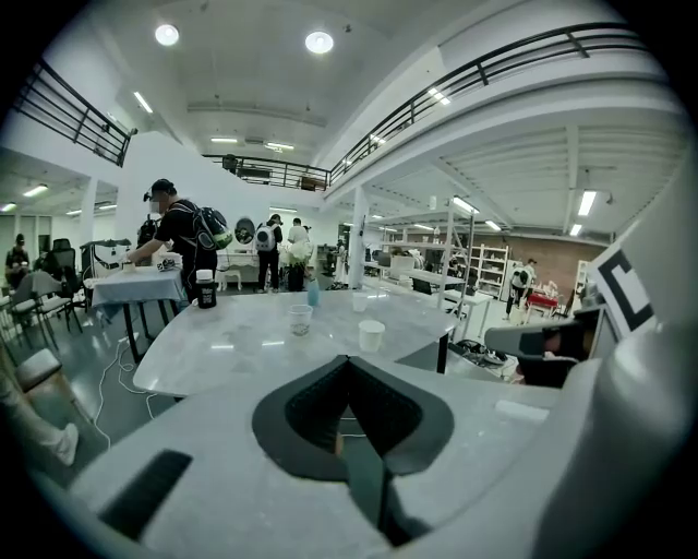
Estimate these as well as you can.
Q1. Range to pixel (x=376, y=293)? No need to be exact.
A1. Pixel (x=376, y=293) appears at a camera distance of 1.07 m.

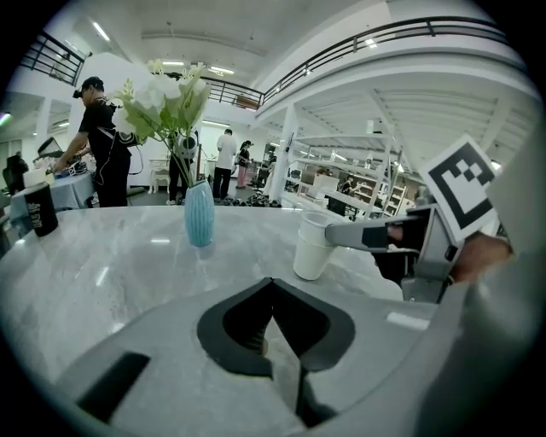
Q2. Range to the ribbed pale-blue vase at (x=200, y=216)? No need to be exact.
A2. The ribbed pale-blue vase at (x=200, y=216) appears at a camera distance of 0.21 m.

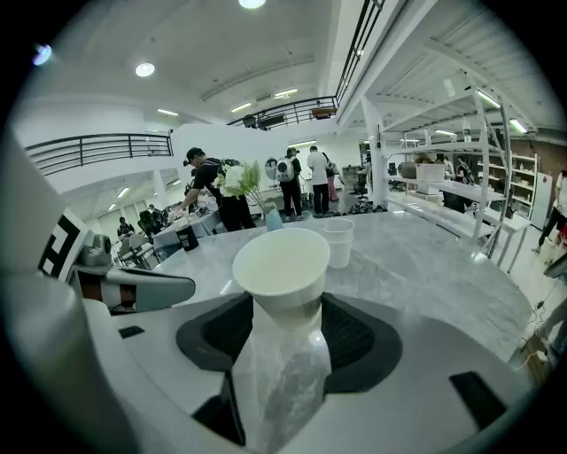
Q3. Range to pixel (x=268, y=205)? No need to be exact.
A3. Pixel (x=268, y=205) appears at a camera distance of 3.49 m.

